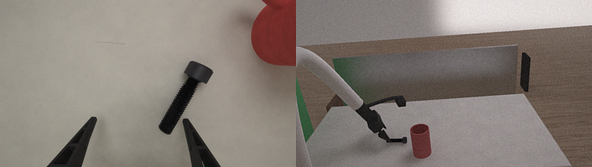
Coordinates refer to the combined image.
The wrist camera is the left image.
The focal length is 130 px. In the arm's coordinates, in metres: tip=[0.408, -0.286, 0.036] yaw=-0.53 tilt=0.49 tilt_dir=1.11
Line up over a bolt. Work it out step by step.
Bolt: pixel (185, 95)
Spot straight below the gripper: (141, 112)
Gap right in the picture ≈ 0.047 m
Gap up in the picture ≈ 0.027 m
Picture right, in the arm's axes = (cos(yaw), sin(yaw)) = (cos(-0.53), sin(-0.53)) = (0.863, -0.506)
Picture up, in the arm's axes = (-sin(yaw), cos(yaw)) = (0.506, 0.863)
Move = gap right · picture right + gap up · picture up = 0.047 · (0.863, -0.506) + 0.027 · (0.506, 0.863) = (0.054, 0.000) m
New position = tip + move = (0.408, -0.286) + (0.054, 0.000) = (0.462, -0.286) m
Distance to move = √(0.054² + 0.000²) = 0.054 m
Lined up already (within 0.02 m)? 0.054 ≥ 0.02, so no
